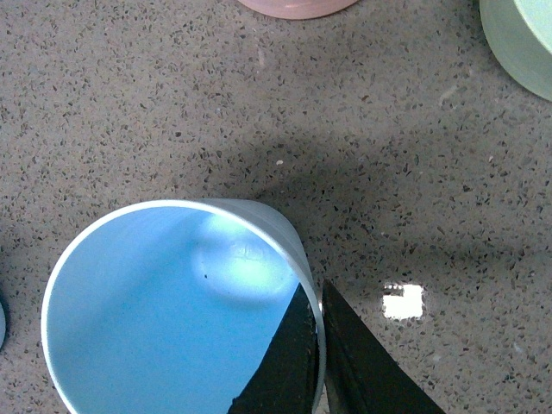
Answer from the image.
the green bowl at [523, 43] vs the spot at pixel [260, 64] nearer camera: The green bowl at [523, 43]
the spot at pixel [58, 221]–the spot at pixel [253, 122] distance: 4.8 inches
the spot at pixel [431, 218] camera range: 6.1 inches
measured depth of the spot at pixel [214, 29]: 6.7 inches
